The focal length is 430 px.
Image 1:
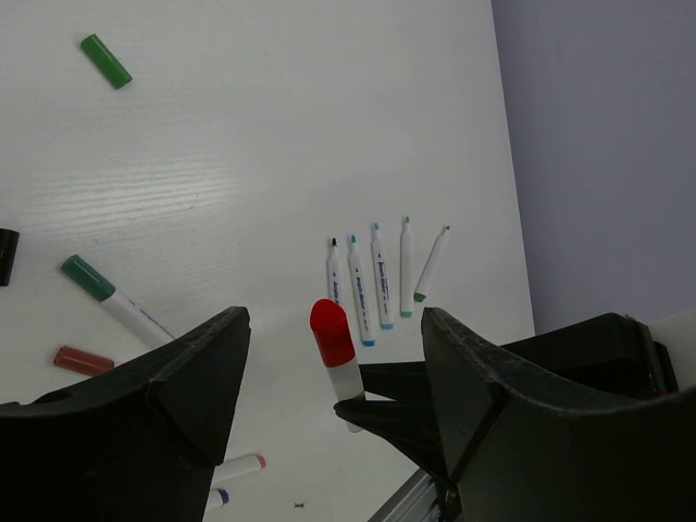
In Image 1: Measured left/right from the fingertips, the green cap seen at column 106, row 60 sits 143 mm to the left.
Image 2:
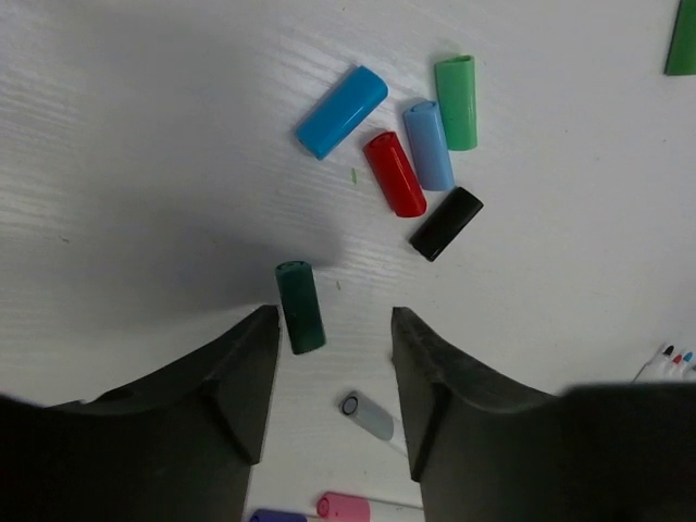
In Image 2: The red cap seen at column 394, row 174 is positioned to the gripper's right.
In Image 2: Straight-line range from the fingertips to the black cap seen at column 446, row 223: 56 mm.
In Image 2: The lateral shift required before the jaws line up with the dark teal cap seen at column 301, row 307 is 12 mm to the left.
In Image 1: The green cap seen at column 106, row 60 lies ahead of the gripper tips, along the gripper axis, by 179 mm.
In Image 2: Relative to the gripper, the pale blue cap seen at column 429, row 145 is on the right.
